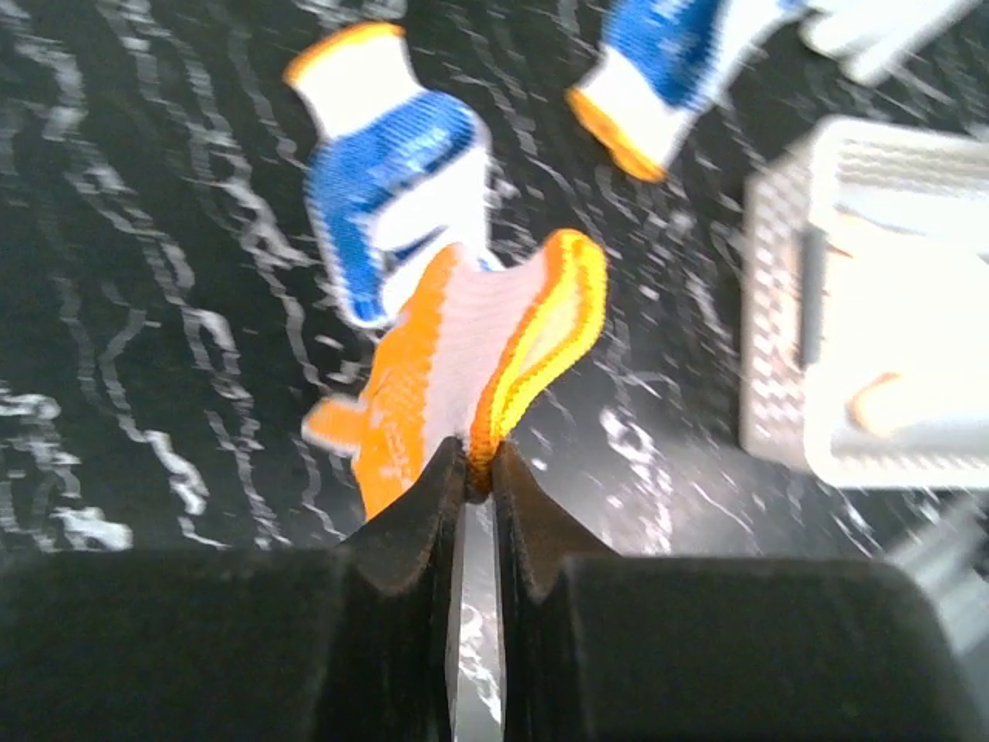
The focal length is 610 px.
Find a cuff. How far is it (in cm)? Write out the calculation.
Position in the image: (356, 76)
Edge pixels: (331, 35), (382, 115)
Apparent size = sqrt((382 - 331)**2 + (115 - 35)**2) = 95 px
Actual size ~ 5.2 cm
Depth = focal length * actual size / apparent size = 610 * 5.2 / 95 = 33.4 cm
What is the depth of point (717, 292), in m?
0.42
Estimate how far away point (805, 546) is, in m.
0.43
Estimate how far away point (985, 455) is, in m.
0.45
